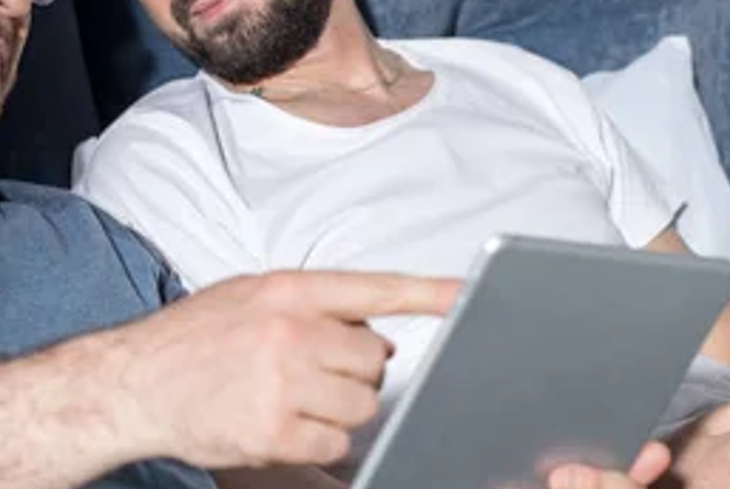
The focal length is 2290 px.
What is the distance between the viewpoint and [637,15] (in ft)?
8.15

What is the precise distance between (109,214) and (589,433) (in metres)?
0.60

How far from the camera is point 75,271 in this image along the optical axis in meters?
1.58

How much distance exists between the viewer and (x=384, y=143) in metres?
1.95

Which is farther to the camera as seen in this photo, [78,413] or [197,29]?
[197,29]

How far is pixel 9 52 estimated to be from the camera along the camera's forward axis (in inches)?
67.9

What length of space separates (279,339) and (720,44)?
155 cm

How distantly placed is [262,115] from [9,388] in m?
0.84

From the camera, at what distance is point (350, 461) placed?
1.82m

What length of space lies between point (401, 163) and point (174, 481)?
1.64 ft

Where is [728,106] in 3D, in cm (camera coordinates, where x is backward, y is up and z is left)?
(-253, 15, -40)

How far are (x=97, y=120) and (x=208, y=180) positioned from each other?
0.68ft

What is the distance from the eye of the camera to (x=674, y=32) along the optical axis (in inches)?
98.7

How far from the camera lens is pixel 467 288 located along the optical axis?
103 centimetres

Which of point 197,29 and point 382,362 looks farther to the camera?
point 197,29

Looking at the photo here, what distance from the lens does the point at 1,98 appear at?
1.70 metres

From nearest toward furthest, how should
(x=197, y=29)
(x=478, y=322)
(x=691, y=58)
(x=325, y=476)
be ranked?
(x=478, y=322), (x=325, y=476), (x=197, y=29), (x=691, y=58)

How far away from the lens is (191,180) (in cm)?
184

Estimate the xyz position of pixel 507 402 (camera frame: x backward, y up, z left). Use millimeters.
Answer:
(-1140, -78, -70)

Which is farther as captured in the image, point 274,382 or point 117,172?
point 117,172

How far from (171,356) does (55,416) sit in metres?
0.07

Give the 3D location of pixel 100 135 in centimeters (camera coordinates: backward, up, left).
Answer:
(-195, 9, 23)

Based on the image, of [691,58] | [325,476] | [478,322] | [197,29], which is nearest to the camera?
[478,322]
